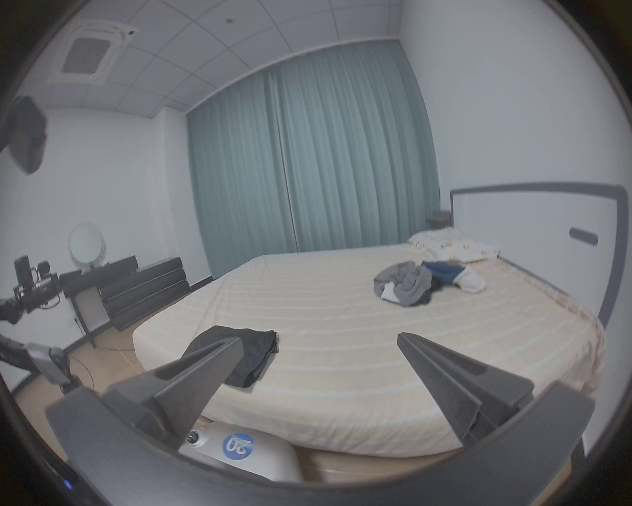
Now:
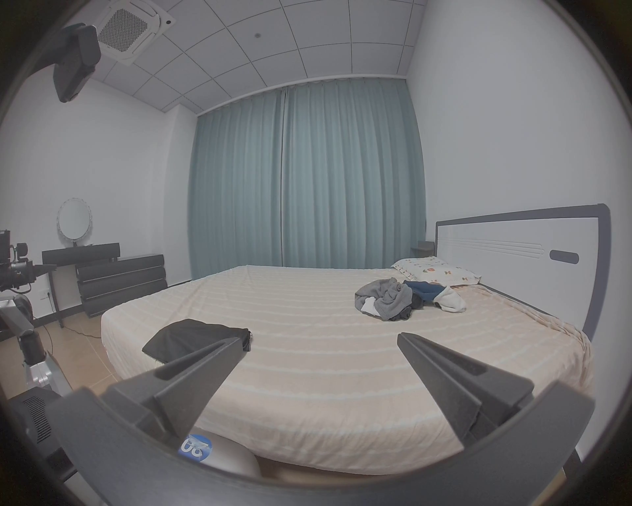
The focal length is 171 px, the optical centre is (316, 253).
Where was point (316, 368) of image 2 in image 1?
[342, 365]
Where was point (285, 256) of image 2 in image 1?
[299, 241]
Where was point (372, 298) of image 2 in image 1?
[391, 284]
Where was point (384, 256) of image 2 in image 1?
[399, 229]
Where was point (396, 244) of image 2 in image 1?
[410, 215]
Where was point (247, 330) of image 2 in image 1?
[273, 332]
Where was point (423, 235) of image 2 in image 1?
[438, 204]
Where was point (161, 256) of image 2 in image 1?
[178, 259]
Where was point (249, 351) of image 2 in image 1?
[277, 353]
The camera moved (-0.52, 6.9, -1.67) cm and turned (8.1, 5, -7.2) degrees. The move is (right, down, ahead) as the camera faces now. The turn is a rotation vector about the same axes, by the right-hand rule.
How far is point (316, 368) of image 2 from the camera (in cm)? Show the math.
In image 1: (342, 365)
Lens distortion: too large to triangulate
Depth ≈ 37.6 cm
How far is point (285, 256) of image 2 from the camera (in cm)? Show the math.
In image 1: (299, 241)
Lens distortion: small
With the camera's turn undone = (299, 241) rotated by (-8.1, -5, 7.2) degrees = (284, 262)
Parallax in y = 262 − 256 = 6 px, too small to triangulate
Depth ≈ 206.3 cm
